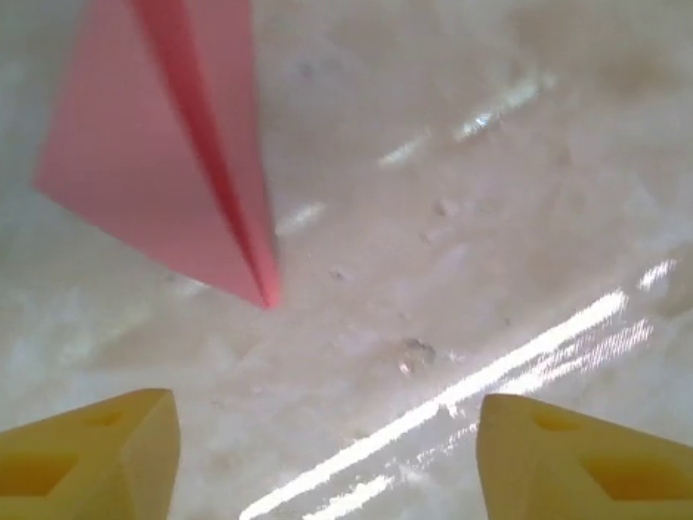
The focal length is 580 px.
<question>Which way, up or down in the wrist camera picture, should the jaws move so they point straight at the pink-red paper plane?</question>
<answer>Shift up.</answer>
<question>am i left of the pink-red paper plane</question>
<answer>Nope.</answer>
<question>Give me the range from the camera to the pink-red paper plane. Report lengths in centimeters.</question>
<answer>22.4 cm.</answer>
